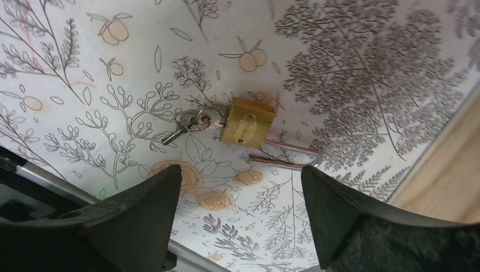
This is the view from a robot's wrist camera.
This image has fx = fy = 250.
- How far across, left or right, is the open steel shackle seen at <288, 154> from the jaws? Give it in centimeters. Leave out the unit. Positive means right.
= 3.5
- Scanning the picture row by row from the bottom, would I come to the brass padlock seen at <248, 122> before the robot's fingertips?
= no
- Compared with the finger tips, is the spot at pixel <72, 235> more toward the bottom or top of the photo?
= bottom
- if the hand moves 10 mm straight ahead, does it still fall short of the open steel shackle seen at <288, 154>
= yes
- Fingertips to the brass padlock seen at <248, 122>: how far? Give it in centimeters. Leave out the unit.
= 2.9
